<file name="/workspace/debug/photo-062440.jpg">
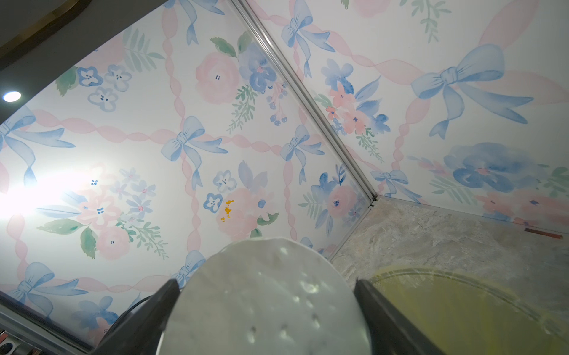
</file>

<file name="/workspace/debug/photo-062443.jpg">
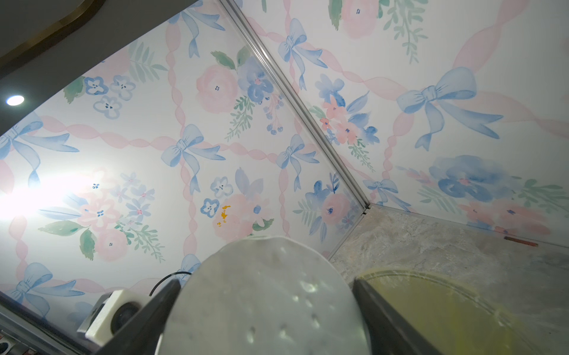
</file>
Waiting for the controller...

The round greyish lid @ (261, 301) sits 0.076 m from the camera.
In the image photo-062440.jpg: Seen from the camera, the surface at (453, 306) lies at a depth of 0.244 m.
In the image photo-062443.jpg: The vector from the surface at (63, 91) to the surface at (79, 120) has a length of 0.068 m.
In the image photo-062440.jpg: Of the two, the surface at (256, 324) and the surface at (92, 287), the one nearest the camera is the surface at (256, 324).
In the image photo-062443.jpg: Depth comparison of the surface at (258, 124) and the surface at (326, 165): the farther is the surface at (326, 165).
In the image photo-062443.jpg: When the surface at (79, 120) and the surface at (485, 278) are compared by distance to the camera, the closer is the surface at (485, 278).
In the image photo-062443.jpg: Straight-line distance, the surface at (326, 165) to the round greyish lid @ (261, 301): 0.800 m.
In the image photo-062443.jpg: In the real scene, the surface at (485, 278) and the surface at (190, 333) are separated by 0.645 m, point to point.
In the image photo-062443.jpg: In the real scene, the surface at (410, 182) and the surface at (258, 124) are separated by 0.521 m, point to point.
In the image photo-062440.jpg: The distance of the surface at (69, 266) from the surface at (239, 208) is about 0.471 m.
